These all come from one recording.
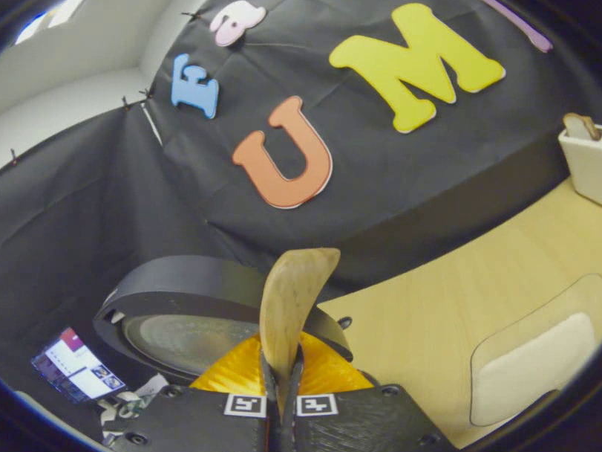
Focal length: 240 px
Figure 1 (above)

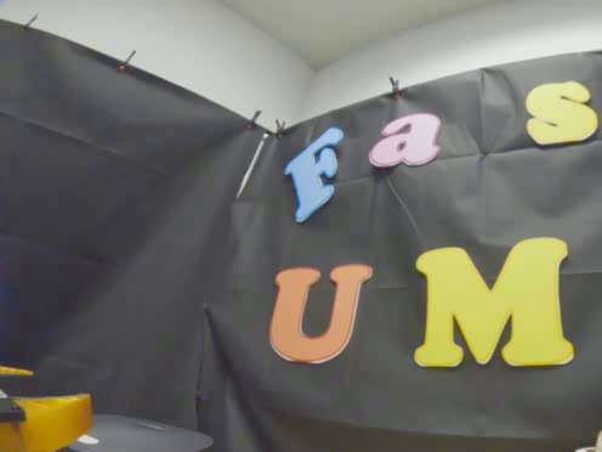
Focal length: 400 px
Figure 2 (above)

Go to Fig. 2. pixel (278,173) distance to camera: 152.5 centimeters.
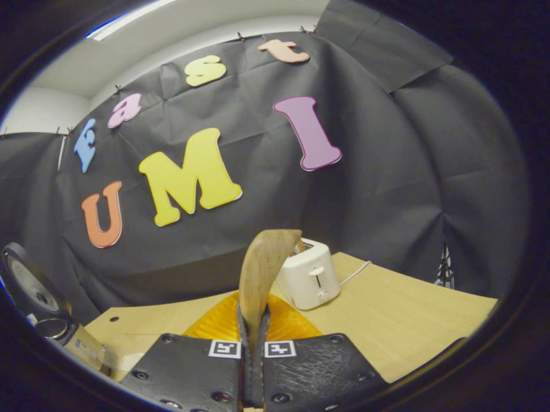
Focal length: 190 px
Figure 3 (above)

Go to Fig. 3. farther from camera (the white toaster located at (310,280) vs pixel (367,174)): Pixel (367,174).
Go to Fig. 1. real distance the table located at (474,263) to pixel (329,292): 52.2 centimeters.
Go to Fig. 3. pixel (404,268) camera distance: 62.1 centimeters.
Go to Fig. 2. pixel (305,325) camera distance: 106.5 centimeters.
